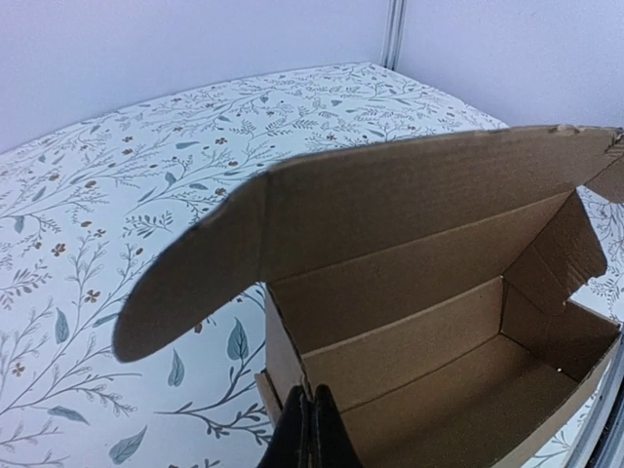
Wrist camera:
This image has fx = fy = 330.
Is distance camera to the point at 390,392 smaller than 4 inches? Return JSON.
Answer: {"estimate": false}
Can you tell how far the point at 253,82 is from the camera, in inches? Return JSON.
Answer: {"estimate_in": 23.0}
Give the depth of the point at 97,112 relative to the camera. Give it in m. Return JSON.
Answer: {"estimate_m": 0.475}
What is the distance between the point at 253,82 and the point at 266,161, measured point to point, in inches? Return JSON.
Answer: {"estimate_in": 11.7}
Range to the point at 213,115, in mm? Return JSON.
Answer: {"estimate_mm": 463}
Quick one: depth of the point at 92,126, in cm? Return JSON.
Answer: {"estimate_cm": 44.5}
